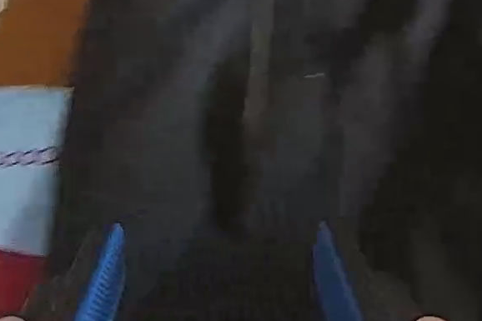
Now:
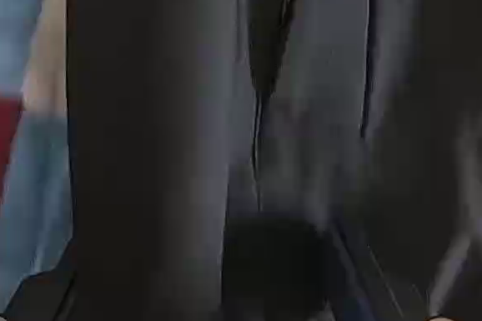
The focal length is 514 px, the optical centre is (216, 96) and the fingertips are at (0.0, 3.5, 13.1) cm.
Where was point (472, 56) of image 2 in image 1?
[440, 159]
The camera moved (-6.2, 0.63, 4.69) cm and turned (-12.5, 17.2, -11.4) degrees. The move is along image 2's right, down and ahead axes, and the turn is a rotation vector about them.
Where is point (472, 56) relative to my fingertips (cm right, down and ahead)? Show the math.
Match in image 1: (440, 159)
Lens distortion: large, but it mostly cancels out here
Without the rotation = (440, 159) rotated by (12.5, -17.2, 11.4) degrees = (268, 71)
Shift in x = 268 − 472 = -204 px
Pixels from centre = 268 − 216 = 52 px
Depth = (focal length × move right − pixels from centre × move ahead) ÷ shift = (514 × (-6.2) − 52 × 4.69) ÷ (-204) = (-3186.8 − 243.88) ÷ (-204) = -3430.68 ÷ (-204) = 16.8 cm
Right of the camera ≈ 9.2 cm
Down from the camera ≈ -1.5 cm
Offset = (right, down, depth) − fingertips = (9.2, -1.5, 16.8) − (0.0, 3.5, 13.1) = (9.2, -5.0, 3.7) cm
Between the fingers? no
